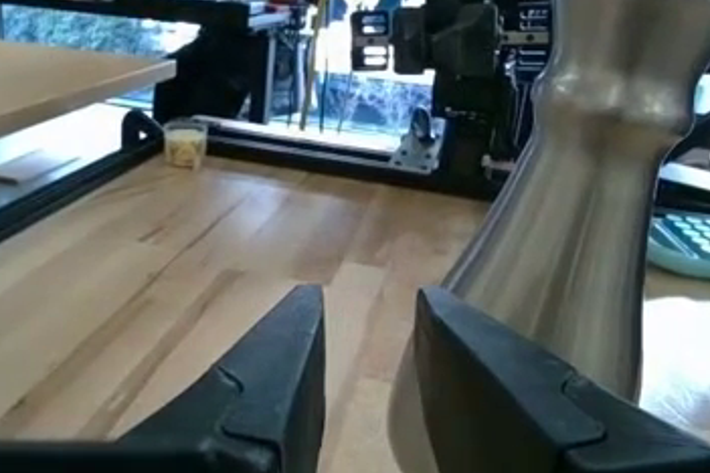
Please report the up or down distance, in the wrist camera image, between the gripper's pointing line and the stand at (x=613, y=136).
2.3 cm up.

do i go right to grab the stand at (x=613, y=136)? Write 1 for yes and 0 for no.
1

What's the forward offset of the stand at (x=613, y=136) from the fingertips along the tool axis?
Around 3.4 cm.

